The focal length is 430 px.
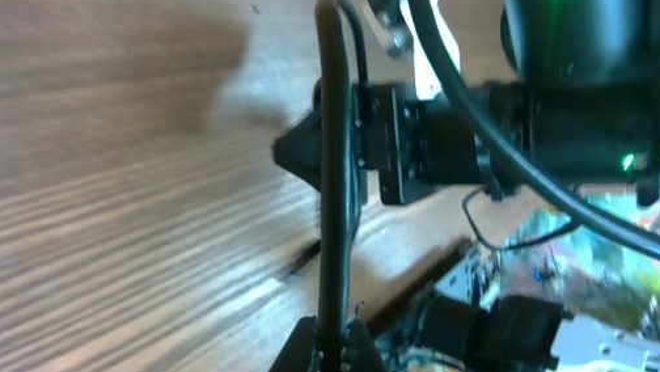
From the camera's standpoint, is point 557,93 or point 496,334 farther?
point 496,334

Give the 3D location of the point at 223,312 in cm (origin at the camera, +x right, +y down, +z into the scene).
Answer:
(-7.8, 9.3, 31.1)

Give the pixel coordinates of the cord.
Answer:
(333,148)

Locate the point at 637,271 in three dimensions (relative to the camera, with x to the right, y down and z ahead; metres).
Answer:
(1.608, 0.449, 2.183)

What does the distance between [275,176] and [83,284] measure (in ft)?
0.487

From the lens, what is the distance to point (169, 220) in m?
0.276

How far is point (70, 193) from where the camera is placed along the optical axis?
0.766 ft

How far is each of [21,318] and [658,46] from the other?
1.033ft

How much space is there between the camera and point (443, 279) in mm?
486

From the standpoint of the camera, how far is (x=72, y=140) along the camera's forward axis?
0.761 feet

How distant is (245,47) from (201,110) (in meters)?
0.057

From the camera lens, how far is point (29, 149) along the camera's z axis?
0.219 m

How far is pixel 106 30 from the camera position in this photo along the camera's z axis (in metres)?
0.238

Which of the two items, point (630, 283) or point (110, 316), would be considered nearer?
point (110, 316)

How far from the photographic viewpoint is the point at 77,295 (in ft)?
0.792

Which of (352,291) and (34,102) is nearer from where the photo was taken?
(34,102)

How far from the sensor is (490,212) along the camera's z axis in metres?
0.613

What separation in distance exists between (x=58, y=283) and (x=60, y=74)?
0.374ft
